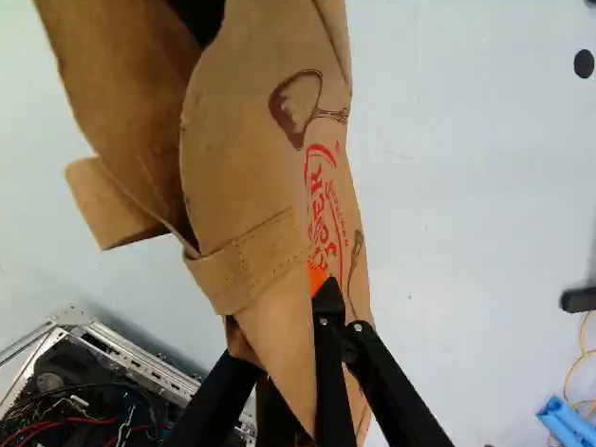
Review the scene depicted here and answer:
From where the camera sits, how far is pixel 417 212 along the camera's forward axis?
57.9 centimetres

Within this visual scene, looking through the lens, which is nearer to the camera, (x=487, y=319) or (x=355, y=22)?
(x=355, y=22)

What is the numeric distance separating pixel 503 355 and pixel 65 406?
116.2 centimetres

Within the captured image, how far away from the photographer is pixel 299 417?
0.086 meters

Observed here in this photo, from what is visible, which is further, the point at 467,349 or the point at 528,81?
the point at 467,349

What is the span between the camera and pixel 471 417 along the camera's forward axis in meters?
0.722

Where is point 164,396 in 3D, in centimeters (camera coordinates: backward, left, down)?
(-49.5, 29.7, 38.5)

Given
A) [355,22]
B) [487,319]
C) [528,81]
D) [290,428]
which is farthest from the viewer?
[487,319]

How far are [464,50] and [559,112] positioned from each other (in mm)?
334

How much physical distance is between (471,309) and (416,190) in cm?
41.8

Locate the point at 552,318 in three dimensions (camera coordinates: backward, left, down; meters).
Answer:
(-0.687, -0.858, 0.319)

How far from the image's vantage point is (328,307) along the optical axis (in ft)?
0.455

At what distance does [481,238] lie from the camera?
0.610 m

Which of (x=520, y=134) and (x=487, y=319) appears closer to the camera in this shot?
(x=520, y=134)

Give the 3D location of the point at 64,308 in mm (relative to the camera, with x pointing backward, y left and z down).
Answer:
(-466, 479, 175)

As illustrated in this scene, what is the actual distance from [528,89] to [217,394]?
2.875 ft

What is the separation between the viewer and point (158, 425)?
46.9cm

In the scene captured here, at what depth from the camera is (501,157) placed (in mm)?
574

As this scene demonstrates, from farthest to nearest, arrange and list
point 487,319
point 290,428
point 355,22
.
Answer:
1. point 487,319
2. point 355,22
3. point 290,428

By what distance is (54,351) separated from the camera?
1.414 ft

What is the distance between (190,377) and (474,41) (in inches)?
41.27

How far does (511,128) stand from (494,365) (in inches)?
29.23

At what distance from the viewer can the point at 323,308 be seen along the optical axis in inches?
5.37
